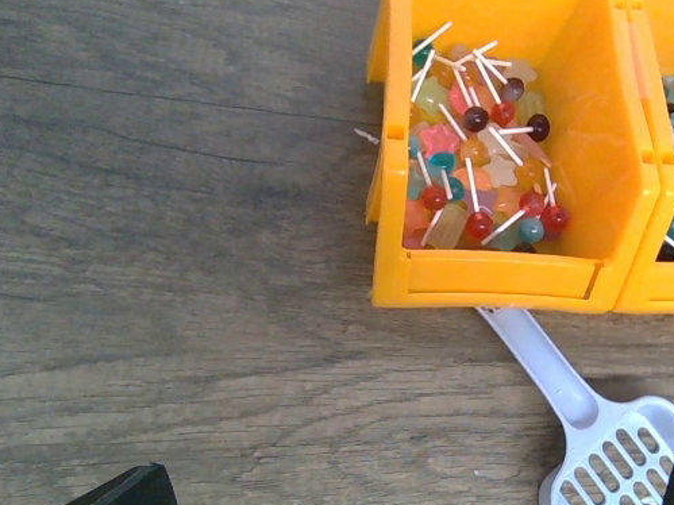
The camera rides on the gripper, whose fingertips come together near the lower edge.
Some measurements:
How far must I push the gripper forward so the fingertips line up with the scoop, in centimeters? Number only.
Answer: 14.1
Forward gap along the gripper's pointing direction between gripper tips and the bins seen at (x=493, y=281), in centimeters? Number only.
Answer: 15.5
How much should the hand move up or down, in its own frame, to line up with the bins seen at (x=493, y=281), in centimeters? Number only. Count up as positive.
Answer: -2.3
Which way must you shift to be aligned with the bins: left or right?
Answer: right
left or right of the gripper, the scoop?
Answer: right
